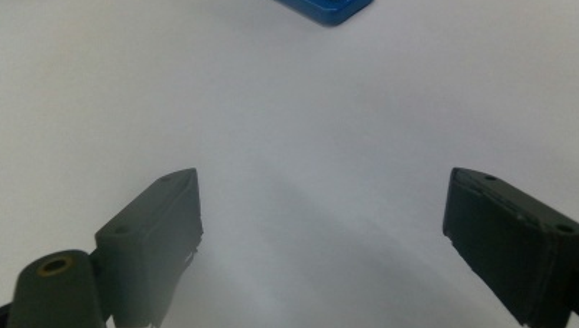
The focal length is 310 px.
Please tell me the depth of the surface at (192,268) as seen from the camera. 133mm
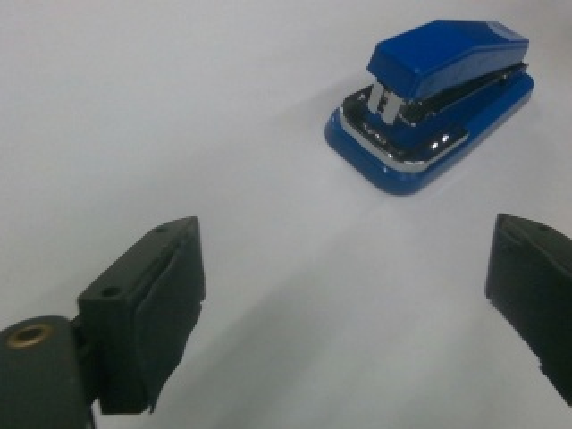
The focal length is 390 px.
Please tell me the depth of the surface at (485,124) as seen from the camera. 198mm
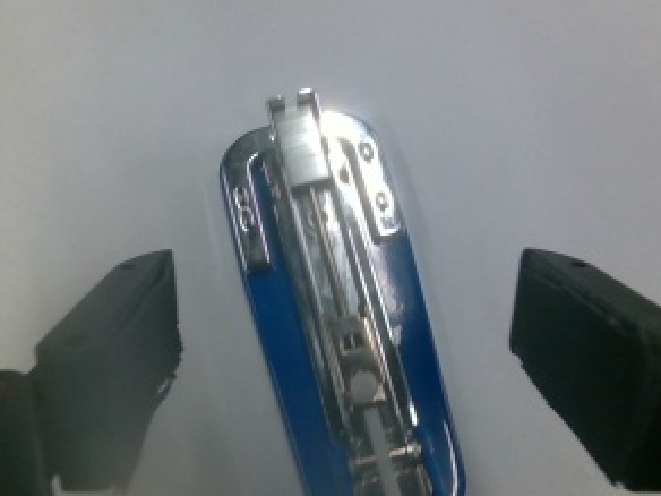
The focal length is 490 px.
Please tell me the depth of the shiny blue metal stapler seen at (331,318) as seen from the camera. 139mm
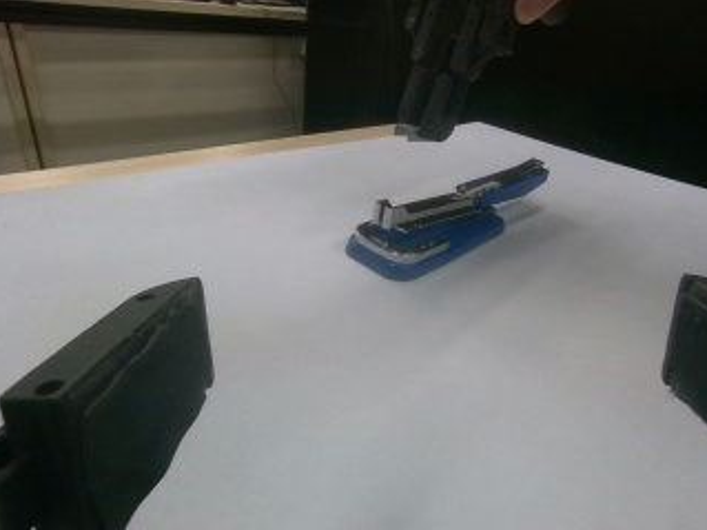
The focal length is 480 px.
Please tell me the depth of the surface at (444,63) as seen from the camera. 299mm
